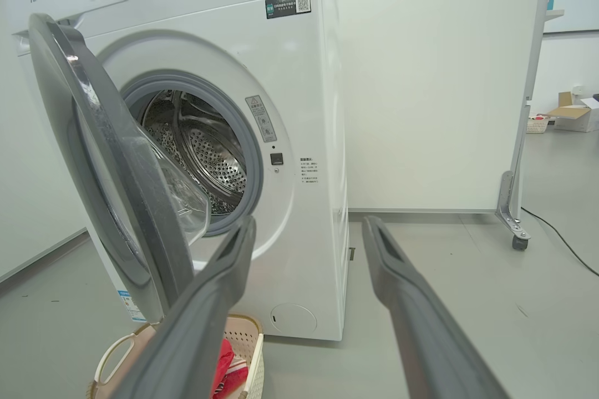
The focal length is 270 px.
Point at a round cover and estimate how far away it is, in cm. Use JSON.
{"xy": [293, 318], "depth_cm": 57.0}
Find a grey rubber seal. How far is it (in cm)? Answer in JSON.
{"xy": [254, 165], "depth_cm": 46.1}
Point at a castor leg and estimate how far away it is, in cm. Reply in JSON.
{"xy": [514, 225], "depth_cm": 84.1}
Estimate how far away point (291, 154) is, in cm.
43.5
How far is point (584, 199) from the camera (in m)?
1.025
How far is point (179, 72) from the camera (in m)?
0.413
